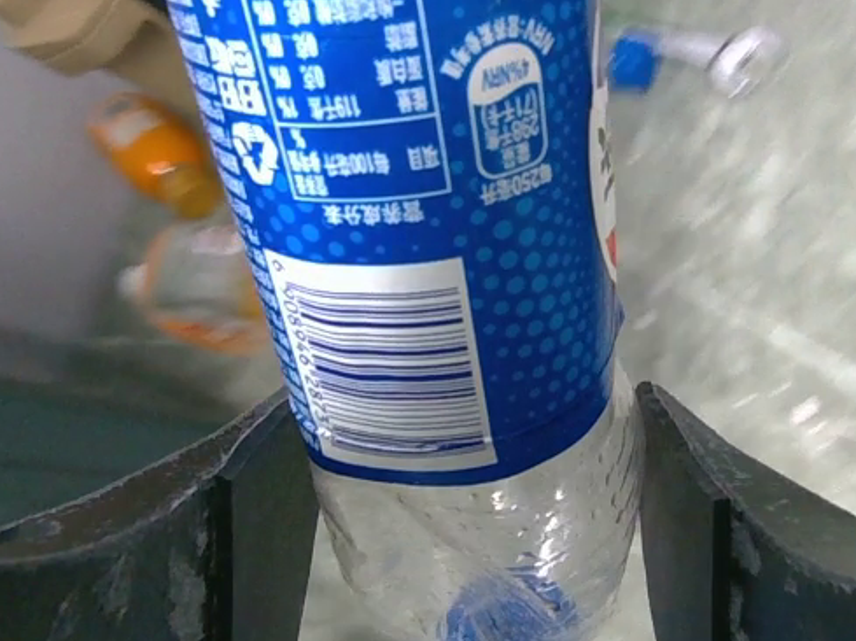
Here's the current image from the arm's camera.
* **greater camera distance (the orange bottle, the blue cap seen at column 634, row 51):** the orange bottle
